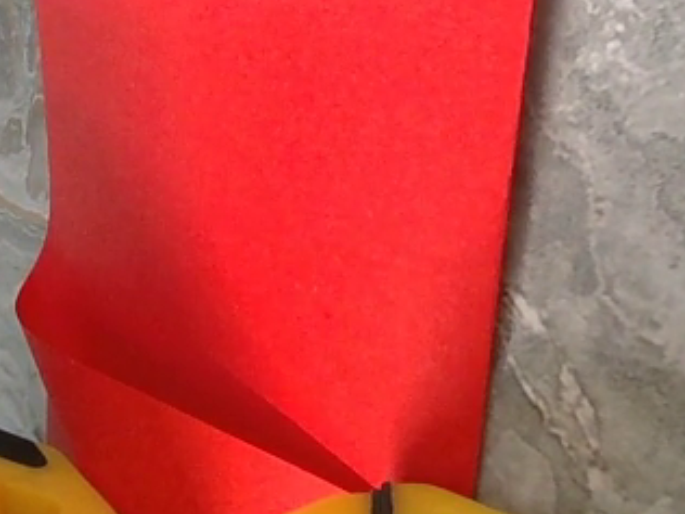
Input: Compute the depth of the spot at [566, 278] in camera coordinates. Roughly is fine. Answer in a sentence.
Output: The depth is 0.08 m.
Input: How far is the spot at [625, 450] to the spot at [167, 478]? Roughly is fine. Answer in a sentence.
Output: It's about 0.07 m.
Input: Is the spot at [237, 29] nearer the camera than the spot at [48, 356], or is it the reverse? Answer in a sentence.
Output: The nearer one is the spot at [237, 29].
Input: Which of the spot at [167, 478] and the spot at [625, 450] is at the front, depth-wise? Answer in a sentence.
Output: The closer one is the spot at [625, 450].
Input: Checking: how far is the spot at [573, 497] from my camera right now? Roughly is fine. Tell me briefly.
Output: Depth: 0.08 m.
